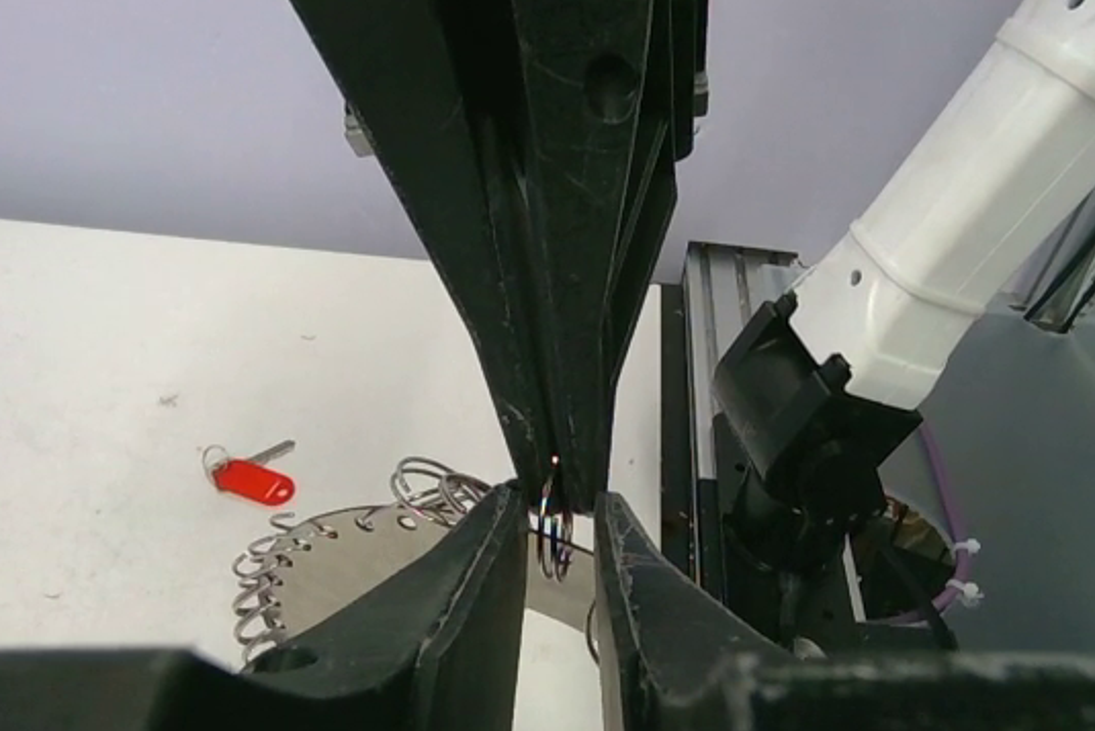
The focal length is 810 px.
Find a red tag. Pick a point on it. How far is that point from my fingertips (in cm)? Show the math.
Where the fingertips would meet: at (556, 505), depth ≈ 14.9 cm
Red tag: at (248, 480), depth ≈ 46.5 cm
Ahead = object depth − fingertip depth = 46.5 − 14.9 = 31.6 cm
Right of the fingertips ≈ -18.9 cm
Down from the fingertips ≈ 2.2 cm
Total distance = √(ahead² + right² + down²) = √(31.6² + (-18.9)² + 2.2²) = 36.9 cm
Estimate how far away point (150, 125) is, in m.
0.63
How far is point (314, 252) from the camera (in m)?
0.64
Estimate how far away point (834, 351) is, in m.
0.34
